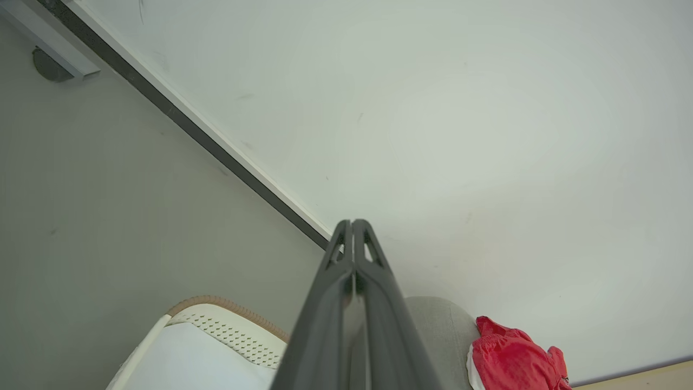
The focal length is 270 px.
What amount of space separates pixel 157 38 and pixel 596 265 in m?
1.386

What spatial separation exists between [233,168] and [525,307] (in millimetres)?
1158

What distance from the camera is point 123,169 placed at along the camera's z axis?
1.688ft

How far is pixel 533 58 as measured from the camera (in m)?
0.520

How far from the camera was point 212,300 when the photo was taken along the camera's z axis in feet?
1.234

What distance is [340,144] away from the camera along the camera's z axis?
671 mm

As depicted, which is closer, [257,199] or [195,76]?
[195,76]

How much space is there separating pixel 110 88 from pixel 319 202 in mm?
563

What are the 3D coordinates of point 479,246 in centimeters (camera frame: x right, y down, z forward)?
(42.4, 12.5, 83.5)

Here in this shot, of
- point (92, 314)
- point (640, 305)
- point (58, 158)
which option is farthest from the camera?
point (640, 305)

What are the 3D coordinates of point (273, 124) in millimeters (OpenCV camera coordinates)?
(-181, -206, 656)

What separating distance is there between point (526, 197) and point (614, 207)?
0.254 metres

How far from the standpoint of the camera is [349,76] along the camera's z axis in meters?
0.573

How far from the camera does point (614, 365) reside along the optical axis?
123.0 centimetres

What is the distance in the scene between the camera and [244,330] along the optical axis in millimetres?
433

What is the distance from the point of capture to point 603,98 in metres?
0.546

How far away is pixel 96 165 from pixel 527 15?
0.862 meters

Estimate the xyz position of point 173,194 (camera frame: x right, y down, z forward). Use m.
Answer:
(-0.383, -0.030, 0.578)

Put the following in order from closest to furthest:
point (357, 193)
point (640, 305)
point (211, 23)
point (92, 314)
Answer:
point (92, 314) < point (211, 23) < point (357, 193) < point (640, 305)

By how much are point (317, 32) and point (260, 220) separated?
48.3 cm

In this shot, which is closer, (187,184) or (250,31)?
(250,31)

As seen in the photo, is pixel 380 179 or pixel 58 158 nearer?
pixel 58 158

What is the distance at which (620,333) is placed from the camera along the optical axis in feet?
3.479
